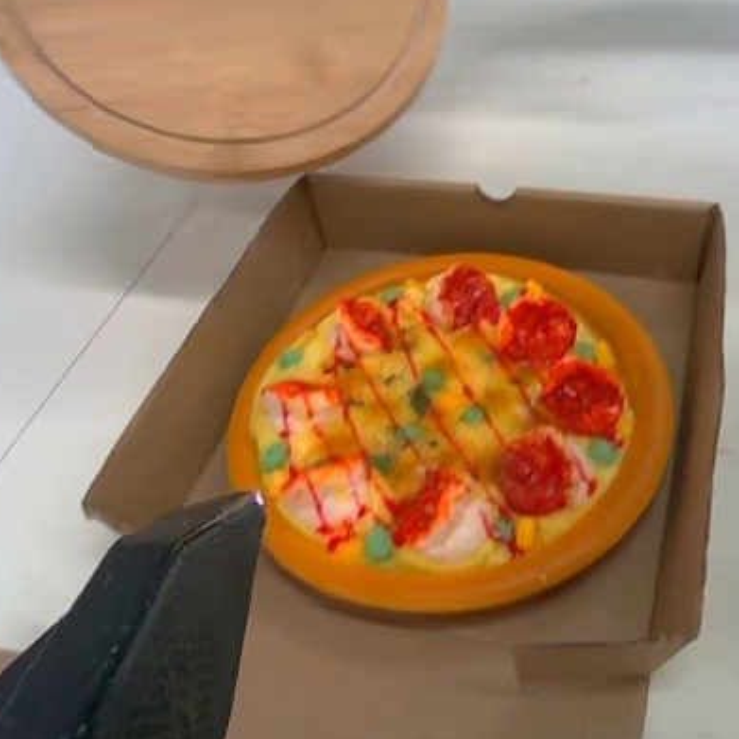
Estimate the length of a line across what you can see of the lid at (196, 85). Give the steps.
Actual span ≈ 15.7 cm
Edges: (25, 85), (420, 85)
Span in the image = 420 - 25 = 395 px
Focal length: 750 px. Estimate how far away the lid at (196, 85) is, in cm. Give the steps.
Depth = focal length · actual span / span in the image = 750 · 15.7 / 395 = 29.8 cm
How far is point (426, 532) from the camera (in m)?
0.250
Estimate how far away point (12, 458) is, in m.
0.320
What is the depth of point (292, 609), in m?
0.256
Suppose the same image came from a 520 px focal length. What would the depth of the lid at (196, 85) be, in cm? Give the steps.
Depth = focal length · actual span / span in the image = 520 · 15.7 / 395 = 20.7 cm
